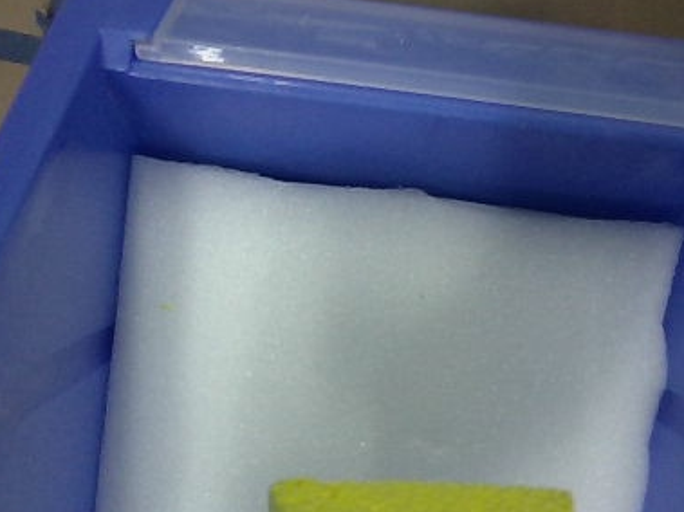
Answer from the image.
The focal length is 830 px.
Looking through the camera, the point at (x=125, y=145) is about 0.239 m away.
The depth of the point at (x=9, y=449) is 0.187 m.
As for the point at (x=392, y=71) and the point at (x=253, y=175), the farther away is the point at (x=253, y=175).
